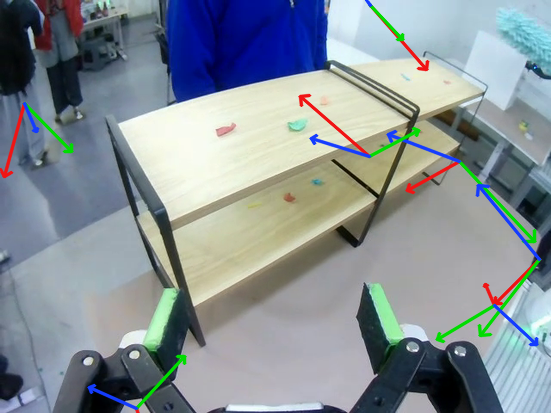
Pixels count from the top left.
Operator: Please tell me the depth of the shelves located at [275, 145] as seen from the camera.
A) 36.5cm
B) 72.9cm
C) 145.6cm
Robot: A
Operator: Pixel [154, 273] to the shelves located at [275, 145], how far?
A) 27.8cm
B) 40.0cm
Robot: B
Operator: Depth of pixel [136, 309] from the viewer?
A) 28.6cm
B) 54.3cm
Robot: B
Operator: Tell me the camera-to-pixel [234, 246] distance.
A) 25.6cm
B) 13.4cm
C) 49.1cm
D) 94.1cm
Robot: C
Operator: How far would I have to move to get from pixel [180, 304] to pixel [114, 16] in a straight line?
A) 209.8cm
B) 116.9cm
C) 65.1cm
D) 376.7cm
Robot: D
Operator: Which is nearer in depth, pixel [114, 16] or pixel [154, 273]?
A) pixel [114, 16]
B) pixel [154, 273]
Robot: B
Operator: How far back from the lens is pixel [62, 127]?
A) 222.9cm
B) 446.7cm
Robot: A
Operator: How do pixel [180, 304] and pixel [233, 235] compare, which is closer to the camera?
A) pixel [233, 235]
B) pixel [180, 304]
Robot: B
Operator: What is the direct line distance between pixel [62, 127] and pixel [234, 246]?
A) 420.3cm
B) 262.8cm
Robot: B
